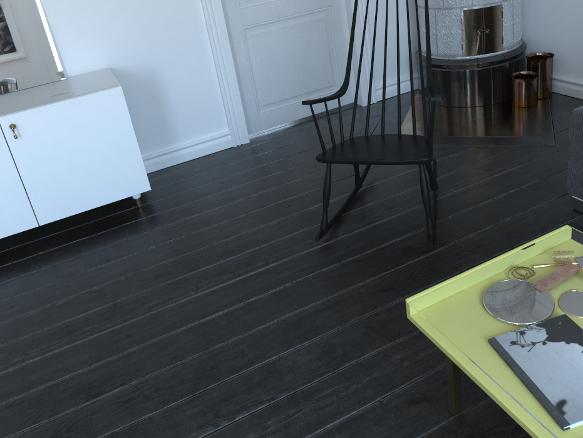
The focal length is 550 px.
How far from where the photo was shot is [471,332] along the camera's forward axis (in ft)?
34.5

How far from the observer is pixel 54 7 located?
3005 mm

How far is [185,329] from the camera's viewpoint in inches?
87.5

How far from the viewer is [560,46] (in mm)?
3551

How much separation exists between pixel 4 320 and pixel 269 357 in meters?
1.25

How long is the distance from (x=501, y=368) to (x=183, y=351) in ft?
30.7

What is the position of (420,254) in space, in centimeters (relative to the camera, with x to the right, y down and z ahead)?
(55, 15, 239)

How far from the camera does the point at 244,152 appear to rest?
3671 mm

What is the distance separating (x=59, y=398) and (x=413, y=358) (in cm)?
123

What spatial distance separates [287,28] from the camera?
367 centimetres

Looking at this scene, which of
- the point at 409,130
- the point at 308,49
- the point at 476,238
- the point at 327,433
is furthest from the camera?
the point at 308,49

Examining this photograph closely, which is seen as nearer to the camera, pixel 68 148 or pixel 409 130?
pixel 68 148

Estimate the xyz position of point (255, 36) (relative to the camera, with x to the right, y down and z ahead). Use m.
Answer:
(-0.24, -1.22, 3.60)

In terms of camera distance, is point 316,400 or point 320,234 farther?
point 320,234

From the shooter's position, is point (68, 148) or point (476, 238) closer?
point (476, 238)

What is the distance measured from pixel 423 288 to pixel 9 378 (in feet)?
5.22

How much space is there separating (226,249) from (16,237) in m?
1.32

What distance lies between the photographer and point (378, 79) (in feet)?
13.4

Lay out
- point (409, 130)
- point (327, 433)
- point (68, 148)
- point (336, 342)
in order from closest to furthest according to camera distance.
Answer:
point (327, 433) → point (336, 342) → point (68, 148) → point (409, 130)

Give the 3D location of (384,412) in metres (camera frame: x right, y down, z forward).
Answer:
(0.28, 0.57, 1.75)

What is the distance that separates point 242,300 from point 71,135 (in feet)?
4.25

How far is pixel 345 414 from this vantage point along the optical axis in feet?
5.78

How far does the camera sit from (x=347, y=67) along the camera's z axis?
2.68 meters
